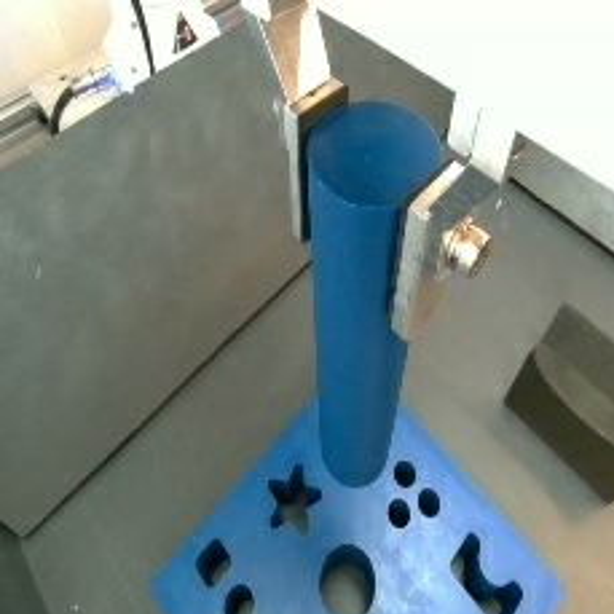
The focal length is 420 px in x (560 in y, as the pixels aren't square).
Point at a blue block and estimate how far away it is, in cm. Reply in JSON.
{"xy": [248, 548], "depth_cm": 32.7}
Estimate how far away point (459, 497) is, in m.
0.344
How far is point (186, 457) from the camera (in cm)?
41.0
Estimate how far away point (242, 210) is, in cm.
45.6
